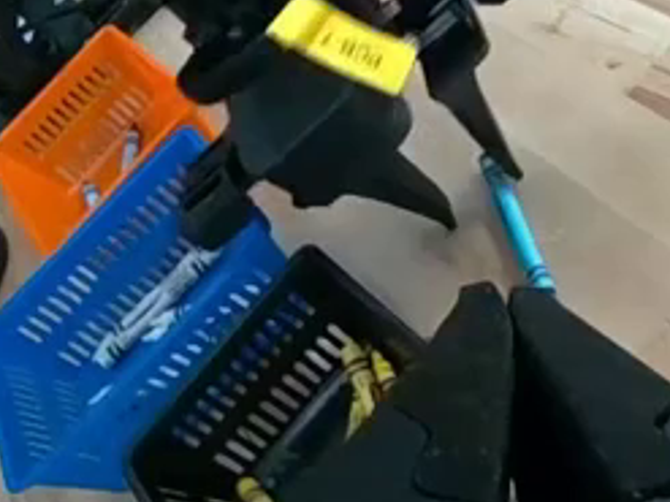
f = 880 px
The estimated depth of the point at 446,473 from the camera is 6.2 cm.
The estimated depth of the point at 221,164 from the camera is 36.2 cm.
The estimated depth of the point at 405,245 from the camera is 40.3 cm.
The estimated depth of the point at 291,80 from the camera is 29.5 cm.
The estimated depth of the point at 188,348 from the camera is 37.7 cm.
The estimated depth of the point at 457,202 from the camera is 39.7 cm.
